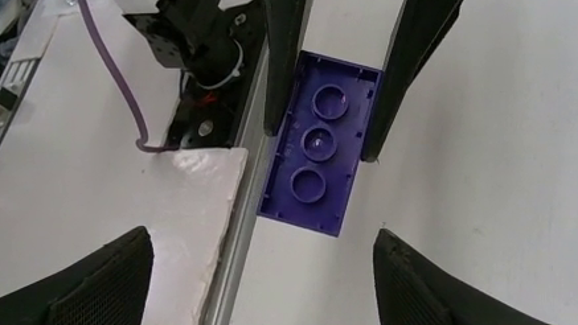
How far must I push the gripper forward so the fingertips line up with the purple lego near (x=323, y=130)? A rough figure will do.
Around 6 cm forward.
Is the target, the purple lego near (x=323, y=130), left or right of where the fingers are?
Right for the purple lego near (x=323, y=130).
